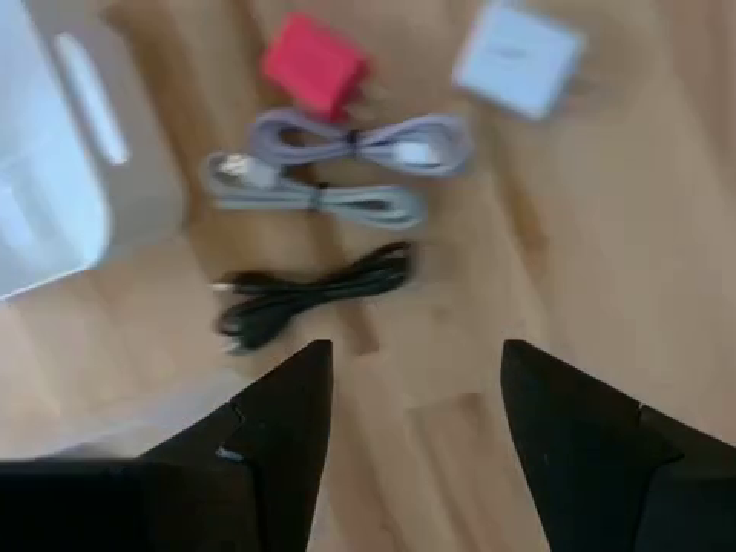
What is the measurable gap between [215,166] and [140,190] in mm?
48

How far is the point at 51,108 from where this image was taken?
0.290 m

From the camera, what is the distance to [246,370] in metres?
0.307

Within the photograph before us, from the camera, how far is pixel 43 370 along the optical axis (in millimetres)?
333

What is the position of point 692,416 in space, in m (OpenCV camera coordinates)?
(0.181, 0.078, 0.269)

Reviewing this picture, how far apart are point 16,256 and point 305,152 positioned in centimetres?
19.8

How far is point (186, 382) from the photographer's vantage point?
0.316 meters

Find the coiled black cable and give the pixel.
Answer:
(315, 292)

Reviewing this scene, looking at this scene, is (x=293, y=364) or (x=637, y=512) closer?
(x=637, y=512)

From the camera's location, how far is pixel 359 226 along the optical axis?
0.278m

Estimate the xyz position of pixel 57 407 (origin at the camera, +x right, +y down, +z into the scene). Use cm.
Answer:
(-20.9, 8.8, 33.7)

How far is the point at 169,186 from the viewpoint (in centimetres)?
26.9

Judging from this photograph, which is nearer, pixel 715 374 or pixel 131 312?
pixel 715 374

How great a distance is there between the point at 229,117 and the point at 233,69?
25mm

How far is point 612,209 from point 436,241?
0.305 ft

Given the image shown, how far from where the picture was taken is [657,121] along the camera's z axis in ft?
0.792

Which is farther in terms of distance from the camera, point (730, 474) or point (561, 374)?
point (561, 374)

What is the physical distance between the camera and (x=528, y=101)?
22.2 centimetres
